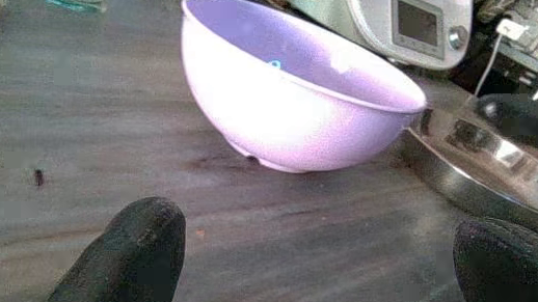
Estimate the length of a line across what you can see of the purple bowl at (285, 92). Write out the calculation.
Physical size ≈ 11.3 cm
Edge pixels: (180, 44), (391, 141)
Size in the image = √((391 − 180)² + (141 − 44)²) = 232 px
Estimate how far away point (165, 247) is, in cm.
8.5
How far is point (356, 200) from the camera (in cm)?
24.4
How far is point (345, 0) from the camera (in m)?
0.570
